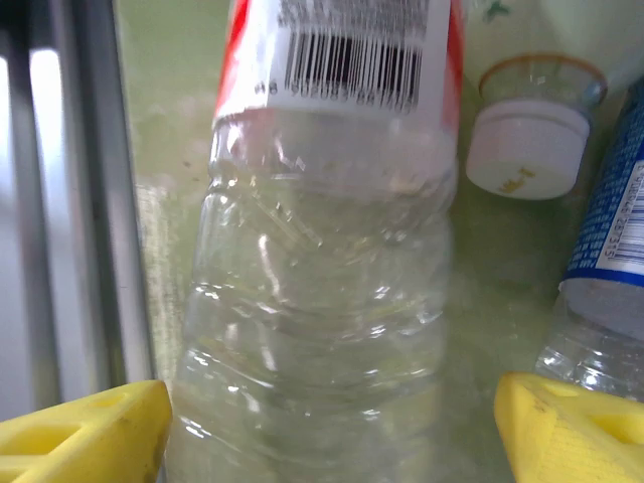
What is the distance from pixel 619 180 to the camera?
114 millimetres

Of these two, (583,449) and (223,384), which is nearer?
(583,449)

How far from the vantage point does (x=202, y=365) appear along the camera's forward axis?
0.128 m

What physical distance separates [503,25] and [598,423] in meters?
0.098

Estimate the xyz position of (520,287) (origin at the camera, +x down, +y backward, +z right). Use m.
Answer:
(0.016, -0.142, 0.071)

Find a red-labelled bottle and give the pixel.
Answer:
(322, 303)

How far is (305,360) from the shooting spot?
0.404 ft

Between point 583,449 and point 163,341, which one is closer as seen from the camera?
point 583,449

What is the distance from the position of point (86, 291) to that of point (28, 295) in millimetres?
19

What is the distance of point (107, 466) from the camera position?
2.76 inches

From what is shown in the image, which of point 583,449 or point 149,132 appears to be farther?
point 149,132

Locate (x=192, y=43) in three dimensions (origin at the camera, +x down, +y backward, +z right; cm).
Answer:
(-7.4, -14.5, -4.9)

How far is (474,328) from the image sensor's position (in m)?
0.139

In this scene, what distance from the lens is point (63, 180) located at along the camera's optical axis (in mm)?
138

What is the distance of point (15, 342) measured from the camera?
13.1cm

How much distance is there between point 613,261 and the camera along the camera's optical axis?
106mm

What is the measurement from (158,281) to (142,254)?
0.037ft

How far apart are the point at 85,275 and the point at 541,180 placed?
0.151m
